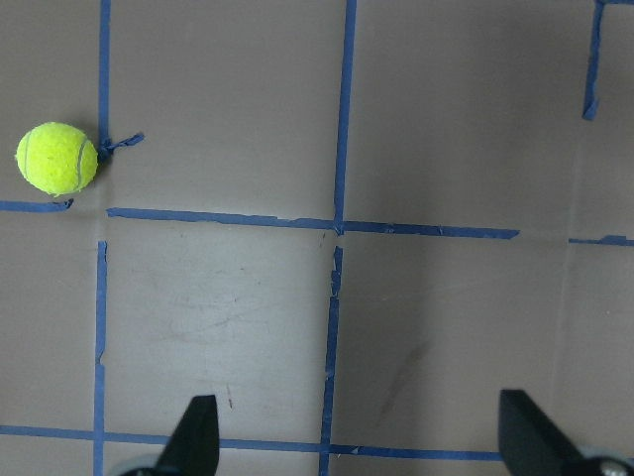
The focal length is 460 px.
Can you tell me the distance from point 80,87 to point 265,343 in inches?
12.51

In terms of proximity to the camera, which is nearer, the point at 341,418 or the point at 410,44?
the point at 410,44

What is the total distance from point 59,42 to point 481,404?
22.35 inches

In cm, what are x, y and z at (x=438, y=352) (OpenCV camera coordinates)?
(12.3, 12.1, 48.2)

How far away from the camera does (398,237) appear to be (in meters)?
0.47

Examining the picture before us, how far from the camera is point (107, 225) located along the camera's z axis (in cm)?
46.8

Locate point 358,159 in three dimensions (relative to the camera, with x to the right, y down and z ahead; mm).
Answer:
(37, -79, 463)

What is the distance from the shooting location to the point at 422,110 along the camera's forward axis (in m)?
0.46

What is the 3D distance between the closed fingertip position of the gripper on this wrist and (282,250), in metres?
0.32

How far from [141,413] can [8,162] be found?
292 millimetres

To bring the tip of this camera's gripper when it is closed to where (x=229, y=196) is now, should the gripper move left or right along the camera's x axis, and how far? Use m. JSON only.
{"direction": "left", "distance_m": 0.105}

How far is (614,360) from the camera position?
19.06 inches

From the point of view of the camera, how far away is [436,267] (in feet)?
1.55

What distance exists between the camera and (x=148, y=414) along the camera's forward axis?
48.7 cm

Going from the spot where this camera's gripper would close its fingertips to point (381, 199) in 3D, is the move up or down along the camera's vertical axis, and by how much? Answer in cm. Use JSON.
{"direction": "up", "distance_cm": 9.6}

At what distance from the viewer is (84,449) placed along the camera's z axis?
19.30 inches

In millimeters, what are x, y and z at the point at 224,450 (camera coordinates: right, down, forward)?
(-104, 229, 491)

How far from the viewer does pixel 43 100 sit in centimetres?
45.5

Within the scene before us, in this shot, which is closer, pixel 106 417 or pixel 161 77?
pixel 161 77

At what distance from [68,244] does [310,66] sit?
30.5cm

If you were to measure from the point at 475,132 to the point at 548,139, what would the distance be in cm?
7.5

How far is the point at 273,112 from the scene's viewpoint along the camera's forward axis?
0.46 metres

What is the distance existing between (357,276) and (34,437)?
15.25 inches

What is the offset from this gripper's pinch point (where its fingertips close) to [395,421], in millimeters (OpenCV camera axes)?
(68, 139, 329)
